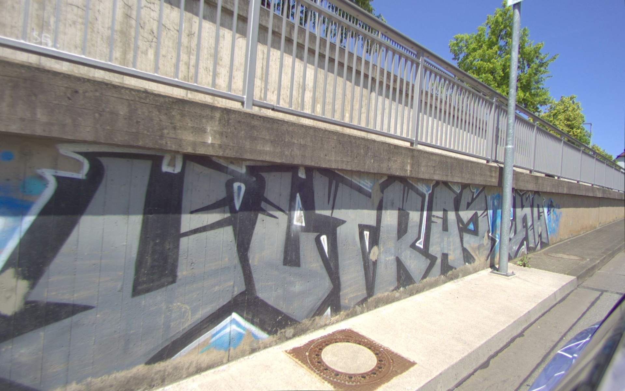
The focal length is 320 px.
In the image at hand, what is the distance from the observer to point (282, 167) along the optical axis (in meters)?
2.72

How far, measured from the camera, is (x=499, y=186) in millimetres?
5814

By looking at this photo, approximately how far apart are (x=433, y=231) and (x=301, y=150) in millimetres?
2526

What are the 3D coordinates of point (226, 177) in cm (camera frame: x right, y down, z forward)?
(-61, -10, 243)

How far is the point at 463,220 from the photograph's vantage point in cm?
492

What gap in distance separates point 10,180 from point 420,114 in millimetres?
4019

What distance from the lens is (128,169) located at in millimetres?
2001

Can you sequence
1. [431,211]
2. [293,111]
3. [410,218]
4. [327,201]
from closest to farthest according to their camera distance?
1. [293,111]
2. [327,201]
3. [410,218]
4. [431,211]

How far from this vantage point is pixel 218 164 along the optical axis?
7.80ft

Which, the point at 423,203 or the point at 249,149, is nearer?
the point at 249,149

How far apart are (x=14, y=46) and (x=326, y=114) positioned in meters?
2.21

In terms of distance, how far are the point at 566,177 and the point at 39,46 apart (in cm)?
1098

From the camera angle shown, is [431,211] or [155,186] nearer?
[155,186]

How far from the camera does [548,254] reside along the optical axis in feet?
22.6

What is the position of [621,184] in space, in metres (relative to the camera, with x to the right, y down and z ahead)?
(15.55, -0.34, 16.06)

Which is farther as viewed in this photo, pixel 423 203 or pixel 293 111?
pixel 423 203

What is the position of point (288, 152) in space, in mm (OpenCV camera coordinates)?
(-161, -309, 2673)

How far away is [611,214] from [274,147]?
57.5ft

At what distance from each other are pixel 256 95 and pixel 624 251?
1035cm

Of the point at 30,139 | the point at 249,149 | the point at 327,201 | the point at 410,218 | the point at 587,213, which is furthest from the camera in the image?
the point at 587,213

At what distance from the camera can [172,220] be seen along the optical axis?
214cm

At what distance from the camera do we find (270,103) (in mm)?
2726

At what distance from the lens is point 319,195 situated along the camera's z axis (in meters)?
3.02
